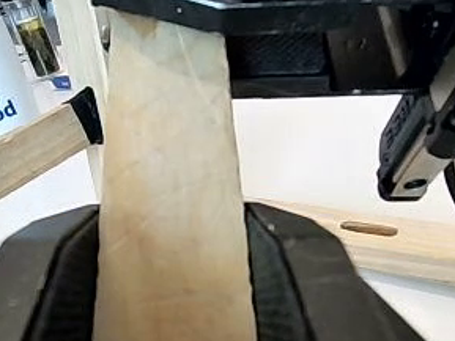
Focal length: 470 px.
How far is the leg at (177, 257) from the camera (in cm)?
8.5
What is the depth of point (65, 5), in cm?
23.8
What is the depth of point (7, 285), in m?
0.066
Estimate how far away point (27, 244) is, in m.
0.075
